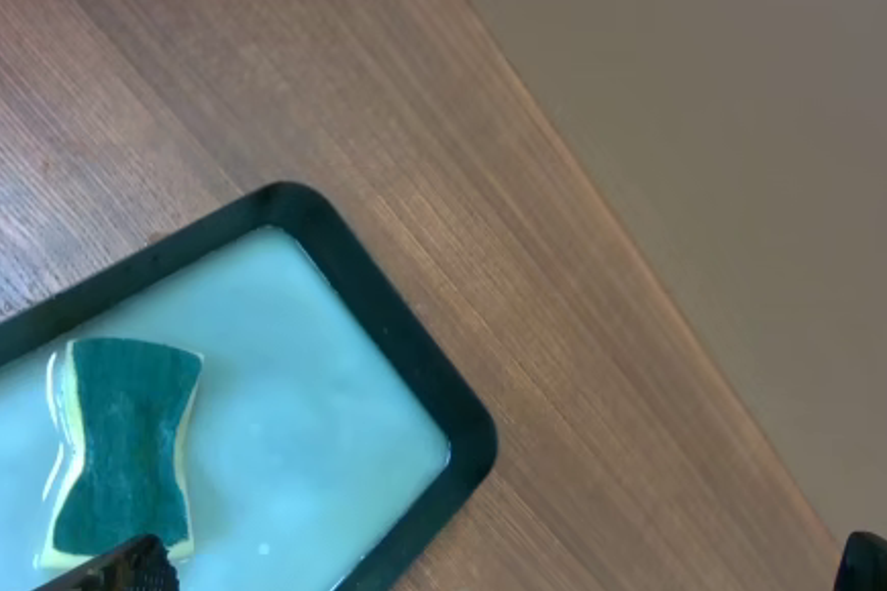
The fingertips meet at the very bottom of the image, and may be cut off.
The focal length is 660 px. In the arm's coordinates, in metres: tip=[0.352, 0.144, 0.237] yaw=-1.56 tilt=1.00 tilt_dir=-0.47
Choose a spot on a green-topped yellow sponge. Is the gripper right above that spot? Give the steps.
Green-topped yellow sponge: at (123, 384)
Where the gripper would land: (162, 589)
Error right in the picture ≈ -0.034 m
Error up in the picture ≈ 0.078 m
Picture right, in the arm's axes = (cos(yaw), sin(yaw)) = (cos(-1.56), sin(-1.56)) = (0.011, -1.000)
Picture up, in the arm's axes = (-sin(yaw), cos(yaw)) = (1.000, 0.011)
Move = error right · picture right + error up · picture up = -0.034 · (0.011, -1.000) + 0.078 · (1.000, 0.011) = (0.078, 0.035) m
New position = tip + move = (0.352, 0.144) + (0.078, 0.035) = (0.430, 0.179) m
Distance to move = √(0.078² + 0.035²) = 0.085 m
Lined up (within 0.02 m)? 0.085 ≥ 0.02, so no
